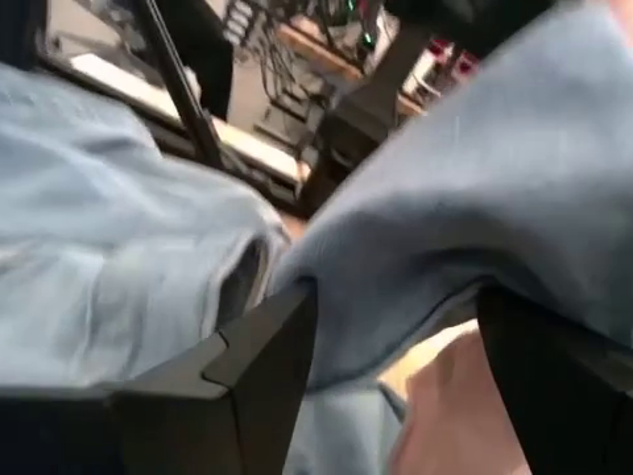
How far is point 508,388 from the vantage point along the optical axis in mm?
87

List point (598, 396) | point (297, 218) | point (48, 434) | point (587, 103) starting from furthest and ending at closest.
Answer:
point (297, 218) → point (587, 103) → point (598, 396) → point (48, 434)

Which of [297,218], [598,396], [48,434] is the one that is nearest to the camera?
[48,434]

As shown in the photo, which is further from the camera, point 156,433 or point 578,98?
point 578,98

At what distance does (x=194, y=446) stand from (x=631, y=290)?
8.0 centimetres

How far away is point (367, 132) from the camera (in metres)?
0.46

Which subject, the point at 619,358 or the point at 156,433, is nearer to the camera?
the point at 156,433

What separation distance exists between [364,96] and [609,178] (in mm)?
415

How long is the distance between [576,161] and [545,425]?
49mm

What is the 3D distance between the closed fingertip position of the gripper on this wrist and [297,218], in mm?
429

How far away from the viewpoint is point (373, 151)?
1.540 ft

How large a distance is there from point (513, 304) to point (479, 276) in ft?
0.04

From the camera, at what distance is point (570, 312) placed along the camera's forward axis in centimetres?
8.2

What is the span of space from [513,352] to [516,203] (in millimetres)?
31

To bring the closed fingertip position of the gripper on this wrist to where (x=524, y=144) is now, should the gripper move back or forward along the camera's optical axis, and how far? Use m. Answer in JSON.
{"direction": "back", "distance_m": 0.023}

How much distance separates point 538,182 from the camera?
7.7 centimetres

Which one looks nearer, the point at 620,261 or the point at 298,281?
the point at 620,261

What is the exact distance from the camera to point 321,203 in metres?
0.53

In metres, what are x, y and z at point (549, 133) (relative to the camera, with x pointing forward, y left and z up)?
(0.083, -0.048, 0.021)

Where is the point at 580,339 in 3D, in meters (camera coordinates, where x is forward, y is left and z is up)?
(0.069, -0.045, -0.017)

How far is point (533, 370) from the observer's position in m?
0.08

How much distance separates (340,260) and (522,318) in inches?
1.68

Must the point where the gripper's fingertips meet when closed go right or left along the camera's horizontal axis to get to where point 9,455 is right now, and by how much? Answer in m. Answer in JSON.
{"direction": "left", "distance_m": 0.046}

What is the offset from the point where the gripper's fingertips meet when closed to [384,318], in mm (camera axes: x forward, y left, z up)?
(1, 3, -3)

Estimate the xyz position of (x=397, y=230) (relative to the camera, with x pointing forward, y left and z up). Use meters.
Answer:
(0.093, -0.018, 0.002)

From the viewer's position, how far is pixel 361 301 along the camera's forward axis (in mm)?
108

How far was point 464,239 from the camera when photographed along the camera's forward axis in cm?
8.8
